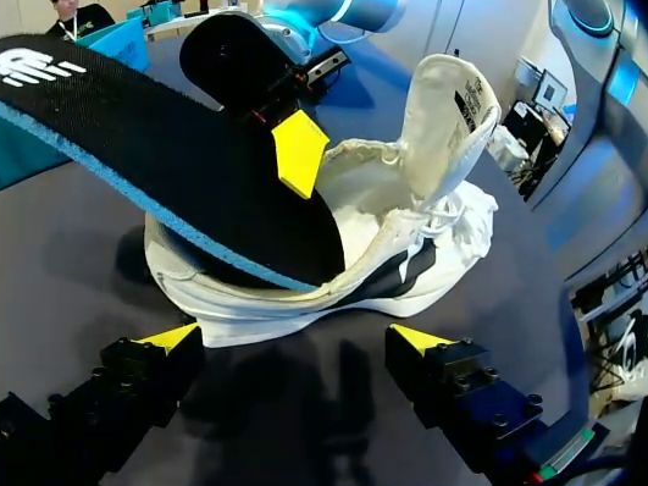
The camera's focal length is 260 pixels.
The camera is separated from the shoe @ (421, 213) by 4.8 in.
From the viewpoint of this photo, the surface at (150, 285) is 7.0 in away.
Between the surface at (378, 429) and the surface at (183, 346), the greater distance from the camera belongs to the surface at (378, 429).
Relative to the camera, the surface at (504, 131) sits at a depth of 68.9 in.
A string stretched from the shoe @ (421, 213) to the surface at (230, 145) would measure 3.7 in.
From the lens, the surface at (366, 82) is about 17.1 in away.
In this image, the depth of the surface at (230, 145) is roughly 3.8 in.
